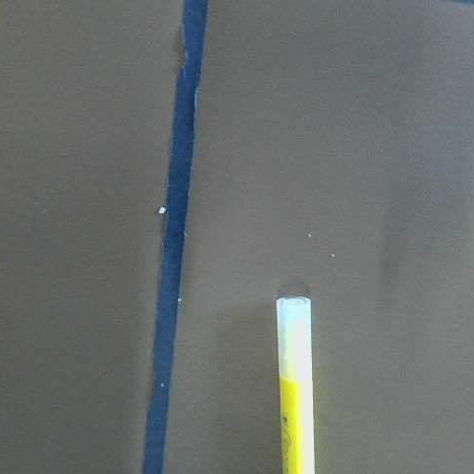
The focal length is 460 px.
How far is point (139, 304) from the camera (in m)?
0.216
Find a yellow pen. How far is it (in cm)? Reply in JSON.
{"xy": [292, 310], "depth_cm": 21.1}
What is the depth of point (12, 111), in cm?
20.0
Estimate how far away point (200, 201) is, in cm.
20.8
